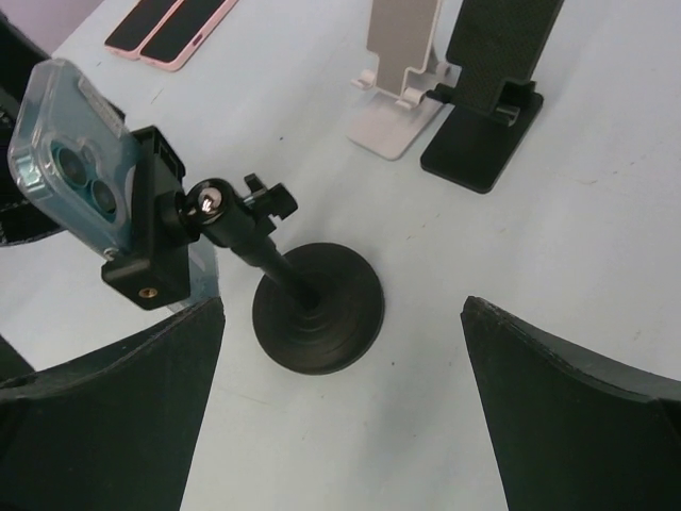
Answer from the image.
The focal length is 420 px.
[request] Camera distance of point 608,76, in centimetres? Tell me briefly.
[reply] About 37.2 cm from the camera.
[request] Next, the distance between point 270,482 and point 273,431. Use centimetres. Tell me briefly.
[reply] 3.6 cm
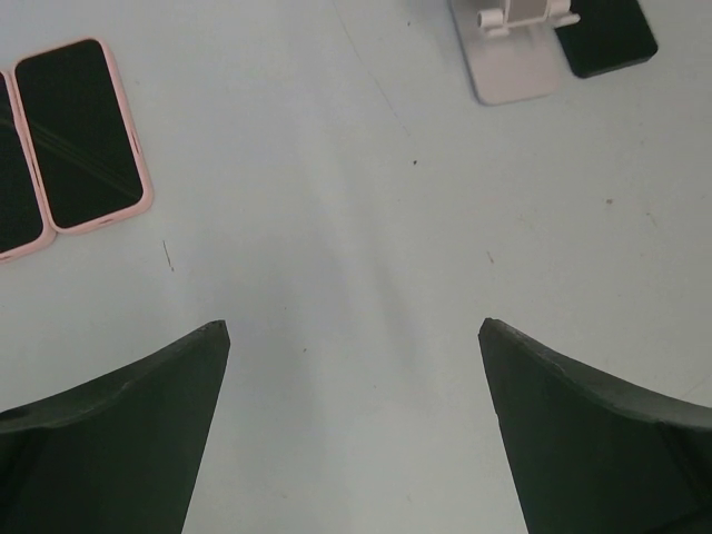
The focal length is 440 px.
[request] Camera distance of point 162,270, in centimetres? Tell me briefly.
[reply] About 31.7 cm from the camera.
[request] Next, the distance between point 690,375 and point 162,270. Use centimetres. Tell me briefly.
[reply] 39.1 cm
